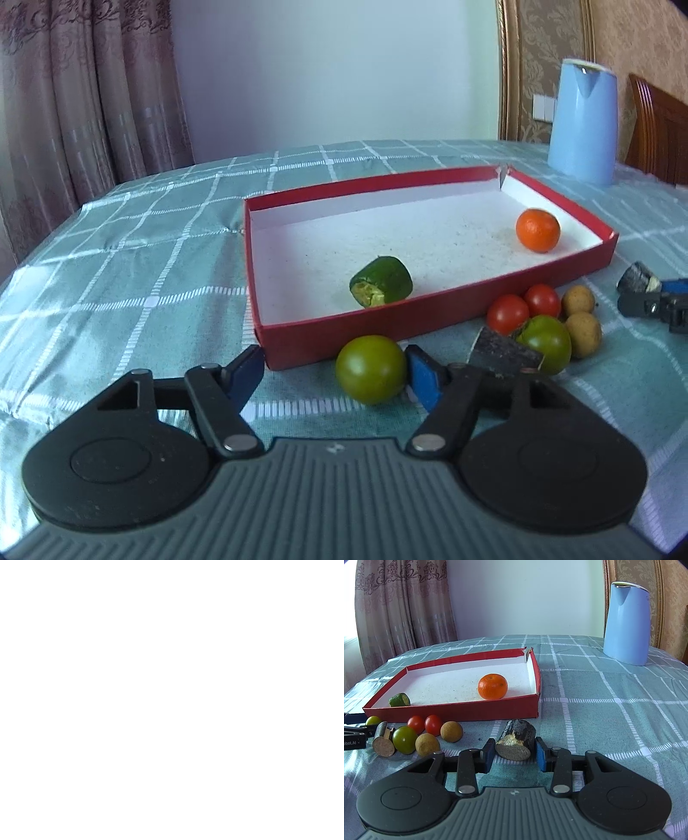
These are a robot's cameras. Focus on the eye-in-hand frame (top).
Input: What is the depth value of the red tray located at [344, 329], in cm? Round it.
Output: about 16 centimeters
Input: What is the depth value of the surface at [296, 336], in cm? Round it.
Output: about 15 centimeters
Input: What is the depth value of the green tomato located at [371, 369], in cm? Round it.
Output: about 13 centimeters
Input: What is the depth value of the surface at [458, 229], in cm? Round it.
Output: about 29 centimeters
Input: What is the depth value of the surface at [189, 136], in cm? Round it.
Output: about 118 centimeters
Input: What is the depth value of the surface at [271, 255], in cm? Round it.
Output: about 27 centimeters
